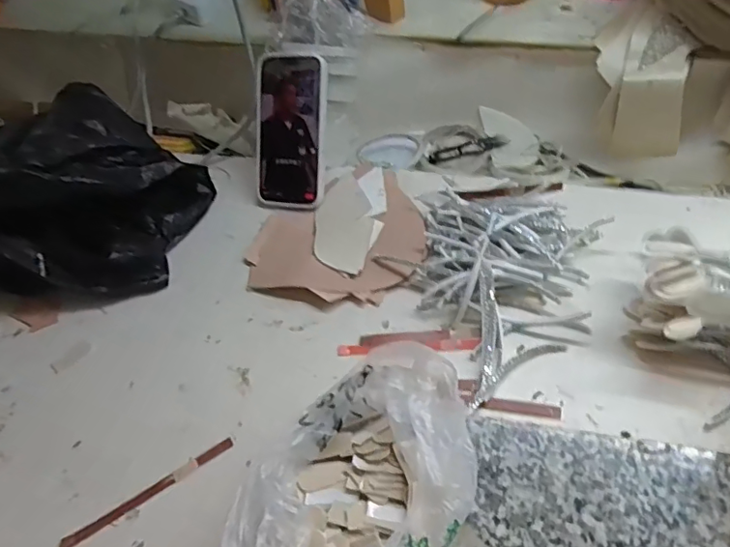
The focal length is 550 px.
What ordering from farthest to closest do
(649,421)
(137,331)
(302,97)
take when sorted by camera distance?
(302,97) > (137,331) > (649,421)

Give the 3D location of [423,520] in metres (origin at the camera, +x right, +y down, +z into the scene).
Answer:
(0.036, 0.152, 0.336)

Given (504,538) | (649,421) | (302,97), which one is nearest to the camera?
(504,538)

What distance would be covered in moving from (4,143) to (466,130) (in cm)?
54.5

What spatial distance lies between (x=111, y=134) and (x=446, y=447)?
551mm

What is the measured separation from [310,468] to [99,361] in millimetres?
272

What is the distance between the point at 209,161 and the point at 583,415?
529 millimetres

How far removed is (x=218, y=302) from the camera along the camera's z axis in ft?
1.88

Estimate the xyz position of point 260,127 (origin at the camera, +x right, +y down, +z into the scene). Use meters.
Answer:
(-0.120, -0.170, 0.657)

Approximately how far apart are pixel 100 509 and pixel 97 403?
0.10 metres

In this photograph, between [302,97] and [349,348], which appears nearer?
[349,348]

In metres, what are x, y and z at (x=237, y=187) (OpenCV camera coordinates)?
(-0.152, -0.104, 0.683)

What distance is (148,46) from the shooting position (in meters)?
0.83

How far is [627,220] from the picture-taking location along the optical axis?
56.3cm

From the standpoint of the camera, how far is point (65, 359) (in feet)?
1.83

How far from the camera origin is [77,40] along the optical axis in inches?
33.30

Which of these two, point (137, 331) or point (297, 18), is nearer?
point (137, 331)

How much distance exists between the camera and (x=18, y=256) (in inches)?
23.71

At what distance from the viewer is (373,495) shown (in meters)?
0.38

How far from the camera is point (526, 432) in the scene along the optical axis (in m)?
0.41

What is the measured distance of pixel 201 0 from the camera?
844 millimetres

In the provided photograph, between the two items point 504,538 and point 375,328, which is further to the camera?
point 375,328

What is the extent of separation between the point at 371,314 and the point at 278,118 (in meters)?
0.26
